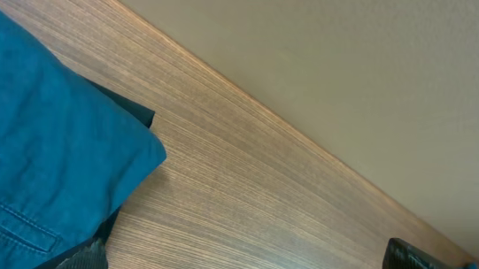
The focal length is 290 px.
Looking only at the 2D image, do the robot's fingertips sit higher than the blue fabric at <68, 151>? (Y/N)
N

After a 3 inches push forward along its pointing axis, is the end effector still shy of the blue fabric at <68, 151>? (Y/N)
Y

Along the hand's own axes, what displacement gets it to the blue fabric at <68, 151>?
14 centimetres left, 3 centimetres down, 13 centimetres forward

